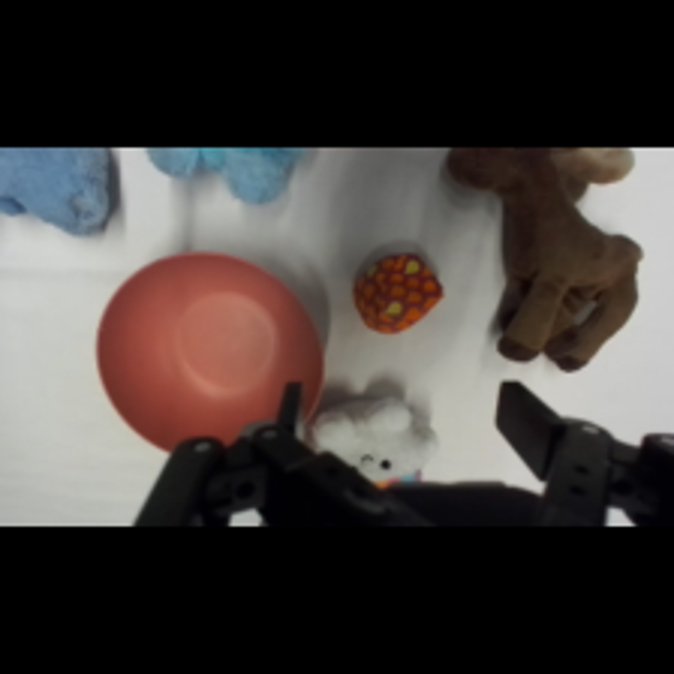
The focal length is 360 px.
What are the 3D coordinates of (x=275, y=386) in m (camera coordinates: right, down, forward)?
(-0.060, 0.043, 0.344)

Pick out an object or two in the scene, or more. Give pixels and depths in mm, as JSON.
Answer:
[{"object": "red ball", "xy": [398, 290], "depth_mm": 291}, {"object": "pink bowl", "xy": [209, 350], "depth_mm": 342}, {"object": "white plush", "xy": [368, 428], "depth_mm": 316}, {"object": "brown plush", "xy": [558, 257], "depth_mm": 272}]

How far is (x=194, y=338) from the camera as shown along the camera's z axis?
0.34 m

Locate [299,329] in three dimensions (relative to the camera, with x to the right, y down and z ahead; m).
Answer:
(-0.034, -0.011, 0.314)

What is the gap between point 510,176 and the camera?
26.6cm

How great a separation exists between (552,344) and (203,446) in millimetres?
304

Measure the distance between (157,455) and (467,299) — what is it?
1.135 feet

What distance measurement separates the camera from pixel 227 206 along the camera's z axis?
31.1cm

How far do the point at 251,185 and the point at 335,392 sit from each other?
0.666 feet

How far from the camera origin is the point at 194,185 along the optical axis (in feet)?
1.00

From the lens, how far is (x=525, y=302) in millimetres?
296

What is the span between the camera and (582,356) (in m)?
0.32

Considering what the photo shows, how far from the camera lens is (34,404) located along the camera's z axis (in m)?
0.35

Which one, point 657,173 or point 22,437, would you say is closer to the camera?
point 657,173

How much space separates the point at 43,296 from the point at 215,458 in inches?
13.18

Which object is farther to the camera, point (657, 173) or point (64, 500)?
point (64, 500)

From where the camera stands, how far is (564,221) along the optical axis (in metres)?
0.27

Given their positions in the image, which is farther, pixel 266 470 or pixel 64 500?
pixel 64 500
